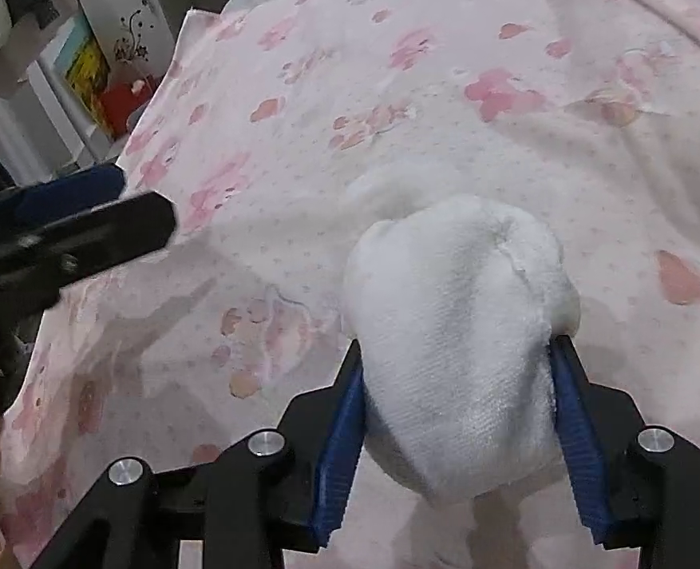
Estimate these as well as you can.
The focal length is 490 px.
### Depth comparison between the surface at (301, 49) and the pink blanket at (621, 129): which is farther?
the surface at (301, 49)

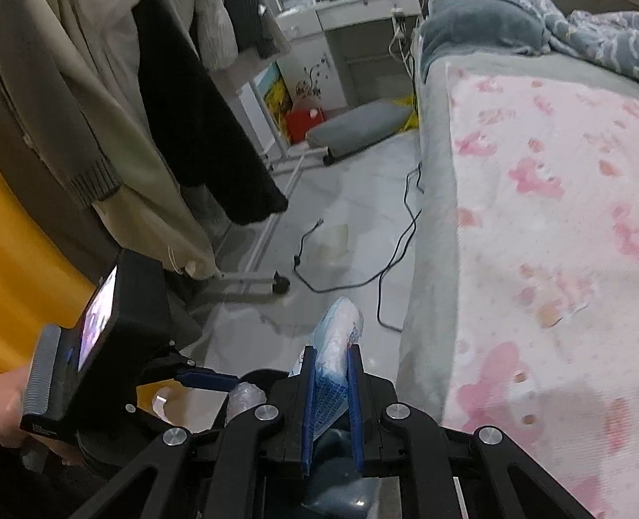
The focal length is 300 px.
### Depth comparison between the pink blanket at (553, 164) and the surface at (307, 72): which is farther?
the surface at (307, 72)

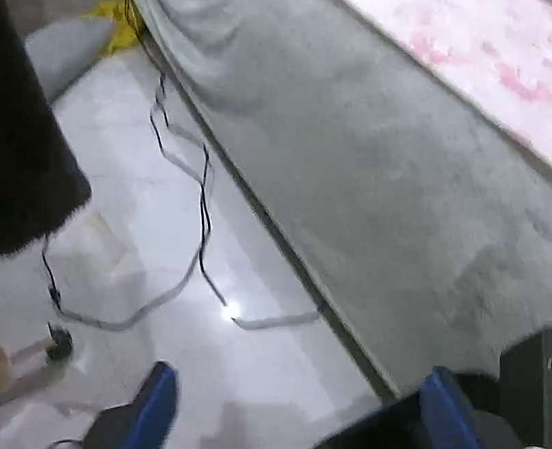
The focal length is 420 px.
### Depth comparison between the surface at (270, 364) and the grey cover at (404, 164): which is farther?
the surface at (270, 364)

